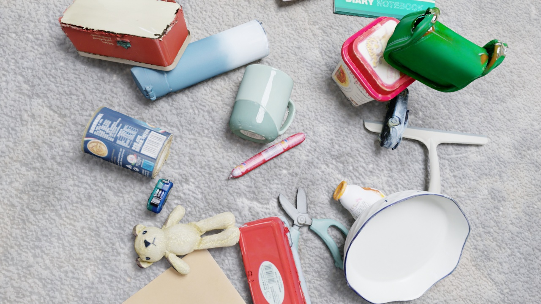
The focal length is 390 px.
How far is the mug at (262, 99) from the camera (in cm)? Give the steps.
Edge pixels: (276, 68), (253, 141)
True size ≈ 12.5 cm
Size in the image = sqrt((276 - 253)^2 + (141 - 68)^2) = 77 px
Depth = focal length * true size / size in the image = 390 * 12.5 / 77 = 63.3 cm
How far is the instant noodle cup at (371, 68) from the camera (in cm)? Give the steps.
Edge pixels: (332, 73), (394, 29)
True size ≈ 12.7 cm
Size in the image = sqrt((394 - 332)^2 + (73 - 29)^2) = 76 px
Depth = focal length * true size / size in the image = 390 * 12.7 / 76 = 65.2 cm
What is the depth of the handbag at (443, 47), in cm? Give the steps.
Edge pixels: (395, 27), (487, 74)
True size ≈ 14.2 cm
Size in the image = sqrt((487 - 395)^2 + (74 - 27)^2) = 103 px
Depth = focal length * true size / size in the image = 390 * 14.2 / 103 = 53.8 cm
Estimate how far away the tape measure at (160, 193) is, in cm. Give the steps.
Edge pixels: (167, 179), (151, 211)
True size ≈ 5.4 cm
Size in the image = sqrt((167 - 151)^2 + (211 - 179)^2) = 36 px
Depth = focal length * true size / size in the image = 390 * 5.4 / 36 = 58.5 cm
